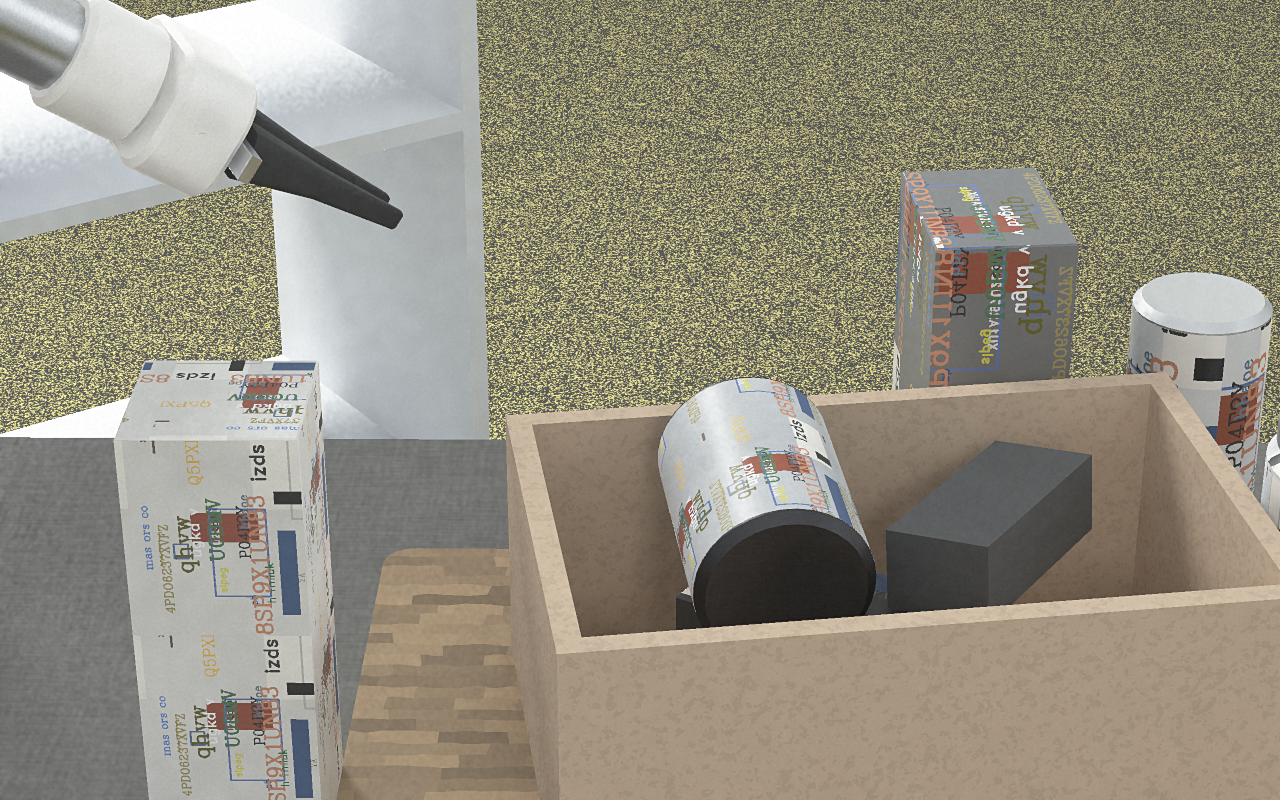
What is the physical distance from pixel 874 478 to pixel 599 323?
1989 millimetres

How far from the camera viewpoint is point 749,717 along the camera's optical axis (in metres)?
1.059

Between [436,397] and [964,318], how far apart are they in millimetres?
944

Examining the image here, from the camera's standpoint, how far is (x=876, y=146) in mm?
3722

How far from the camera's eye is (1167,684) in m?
1.080

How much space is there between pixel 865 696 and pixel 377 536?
372mm

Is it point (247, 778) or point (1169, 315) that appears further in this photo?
point (1169, 315)

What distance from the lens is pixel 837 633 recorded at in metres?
1.048

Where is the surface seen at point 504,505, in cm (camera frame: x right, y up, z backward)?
(-6.8, -5.3, -138.9)

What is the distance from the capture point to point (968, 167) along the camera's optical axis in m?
3.653

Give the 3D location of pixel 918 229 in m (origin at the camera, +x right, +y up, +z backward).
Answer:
(0.130, 0.080, -1.291)

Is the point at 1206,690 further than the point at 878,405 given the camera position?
No

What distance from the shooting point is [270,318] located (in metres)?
3.233

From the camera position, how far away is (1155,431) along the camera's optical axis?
4.053 ft

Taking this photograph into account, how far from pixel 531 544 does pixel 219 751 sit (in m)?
0.149

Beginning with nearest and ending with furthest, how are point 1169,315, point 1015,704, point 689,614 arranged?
point 1015,704 → point 689,614 → point 1169,315

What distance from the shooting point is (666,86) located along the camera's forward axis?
393.3cm

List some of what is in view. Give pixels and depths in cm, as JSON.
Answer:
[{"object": "can", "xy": [762, 508], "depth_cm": 108.3}]
